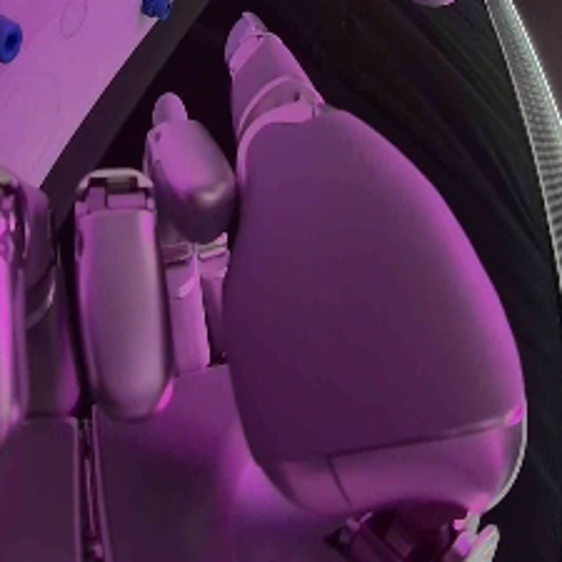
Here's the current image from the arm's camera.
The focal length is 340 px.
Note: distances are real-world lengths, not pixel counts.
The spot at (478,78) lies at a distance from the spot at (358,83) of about 105 cm.
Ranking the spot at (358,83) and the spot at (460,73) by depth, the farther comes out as the spot at (460,73).
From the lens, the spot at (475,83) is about 147 cm away.
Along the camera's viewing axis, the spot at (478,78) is 151 cm out.
